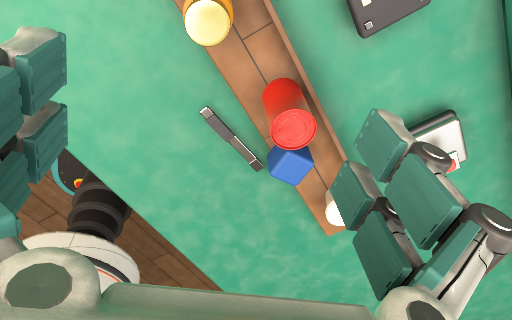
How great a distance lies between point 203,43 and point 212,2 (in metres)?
0.04

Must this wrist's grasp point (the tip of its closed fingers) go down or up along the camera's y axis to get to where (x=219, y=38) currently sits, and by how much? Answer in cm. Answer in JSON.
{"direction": "up", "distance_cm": 10.9}

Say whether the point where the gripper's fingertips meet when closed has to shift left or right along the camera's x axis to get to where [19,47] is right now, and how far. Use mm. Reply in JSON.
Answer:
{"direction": "left", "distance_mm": 54}

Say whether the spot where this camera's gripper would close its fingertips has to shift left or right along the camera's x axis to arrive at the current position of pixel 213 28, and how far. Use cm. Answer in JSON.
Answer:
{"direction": "left", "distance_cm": 2.8}

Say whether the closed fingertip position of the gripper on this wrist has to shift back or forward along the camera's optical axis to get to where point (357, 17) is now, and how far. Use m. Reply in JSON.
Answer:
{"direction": "forward", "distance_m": 0.275}

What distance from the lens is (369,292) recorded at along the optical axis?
2.732 feet

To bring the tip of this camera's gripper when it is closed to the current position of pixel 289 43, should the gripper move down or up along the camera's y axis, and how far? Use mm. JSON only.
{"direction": "up", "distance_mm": 130}

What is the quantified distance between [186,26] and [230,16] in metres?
0.05

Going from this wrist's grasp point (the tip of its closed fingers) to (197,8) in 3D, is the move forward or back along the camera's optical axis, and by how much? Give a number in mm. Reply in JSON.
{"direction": "forward", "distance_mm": 188}

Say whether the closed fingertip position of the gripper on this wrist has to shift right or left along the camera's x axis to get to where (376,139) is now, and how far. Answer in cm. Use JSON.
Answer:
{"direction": "right", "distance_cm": 6.4}

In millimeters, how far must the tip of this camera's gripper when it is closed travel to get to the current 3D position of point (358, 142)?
61

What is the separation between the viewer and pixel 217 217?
643mm

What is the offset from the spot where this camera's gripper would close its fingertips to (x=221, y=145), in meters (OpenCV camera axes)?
(-0.040, -0.008, 0.404)

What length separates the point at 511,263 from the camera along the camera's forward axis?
813 millimetres

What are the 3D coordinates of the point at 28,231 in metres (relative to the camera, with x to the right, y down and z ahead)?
(-1.069, 0.336, 1.630)

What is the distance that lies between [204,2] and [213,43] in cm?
4.0

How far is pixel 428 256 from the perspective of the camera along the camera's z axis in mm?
770

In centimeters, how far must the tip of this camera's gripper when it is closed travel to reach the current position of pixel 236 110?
37.5

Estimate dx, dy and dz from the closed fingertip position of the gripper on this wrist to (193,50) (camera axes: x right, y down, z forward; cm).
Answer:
(-6.8, -13.1, 31.3)

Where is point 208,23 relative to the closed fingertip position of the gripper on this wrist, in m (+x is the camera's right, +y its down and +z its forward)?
(-0.032, -0.121, 0.197)
